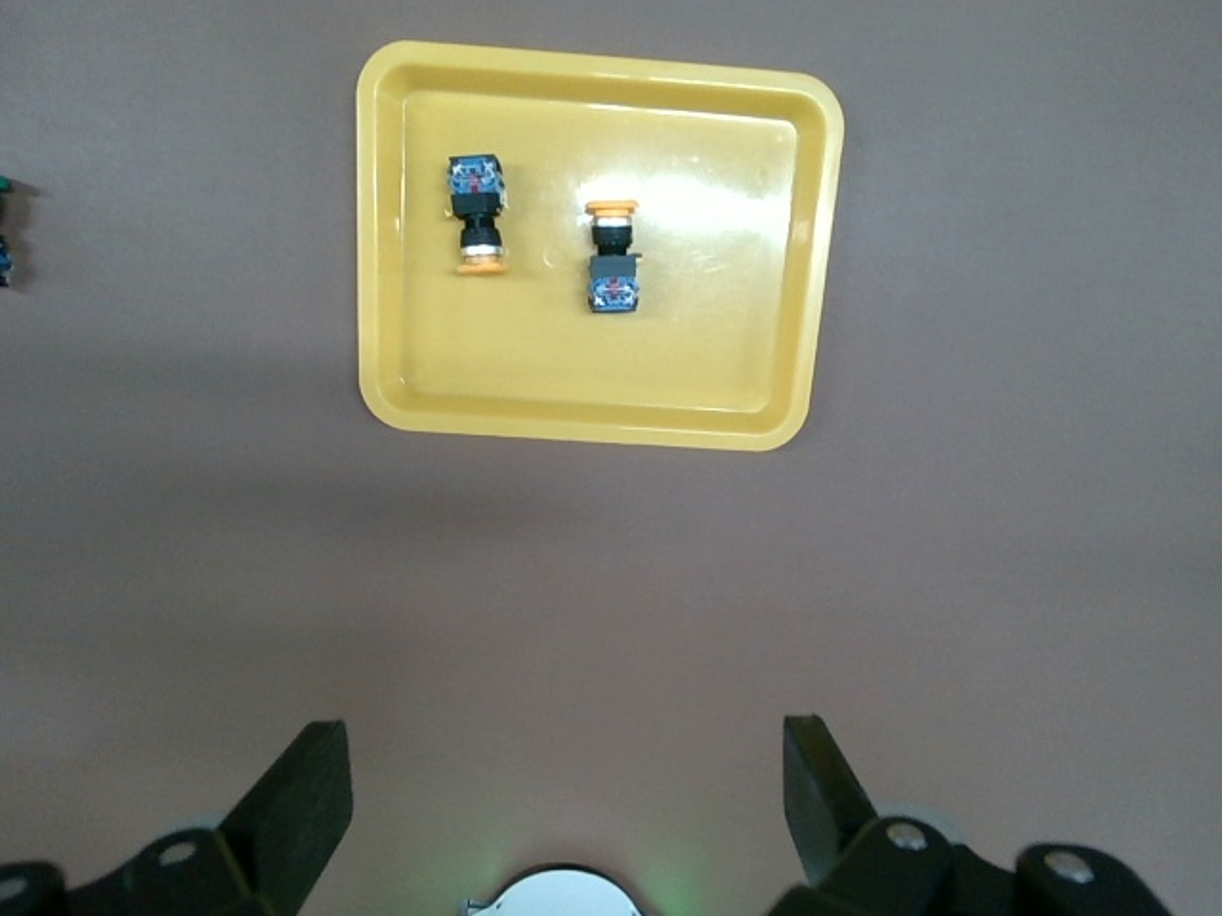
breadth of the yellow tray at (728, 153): 33 centimeters
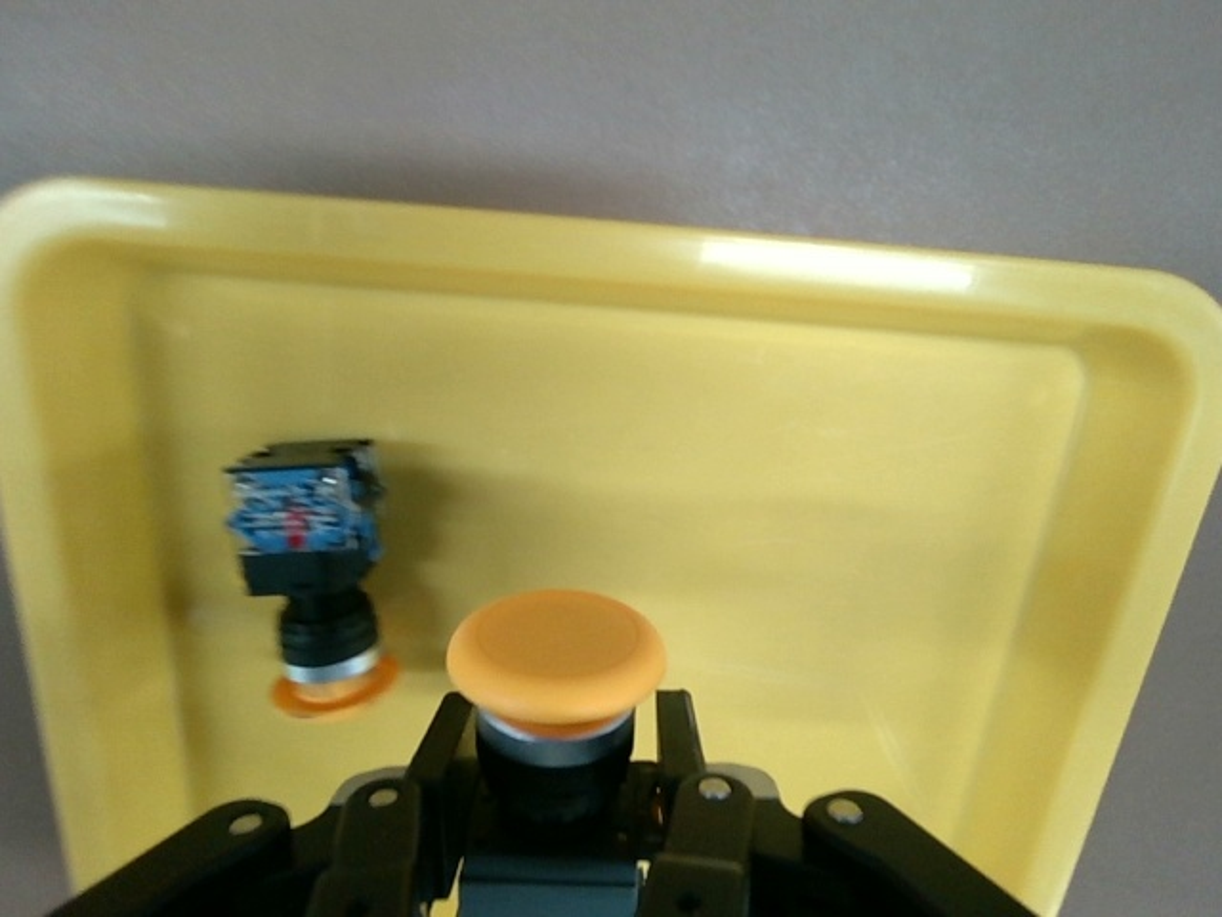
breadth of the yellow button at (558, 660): 4 centimeters
